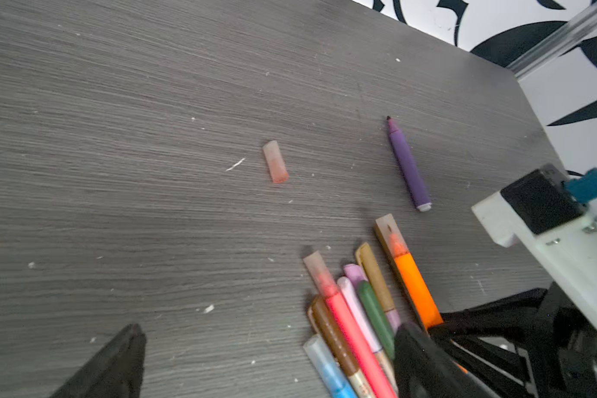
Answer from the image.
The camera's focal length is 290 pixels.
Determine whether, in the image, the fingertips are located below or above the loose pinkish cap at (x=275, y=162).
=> Below.
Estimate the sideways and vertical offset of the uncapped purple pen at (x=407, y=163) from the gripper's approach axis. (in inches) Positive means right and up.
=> (6.9, -2.3)
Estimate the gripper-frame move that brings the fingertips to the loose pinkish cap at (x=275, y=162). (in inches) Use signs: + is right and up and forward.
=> (0.5, -0.9, 7.5)
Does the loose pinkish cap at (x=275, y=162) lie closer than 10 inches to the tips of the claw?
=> Yep.
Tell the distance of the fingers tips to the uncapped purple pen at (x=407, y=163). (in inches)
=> 12.6
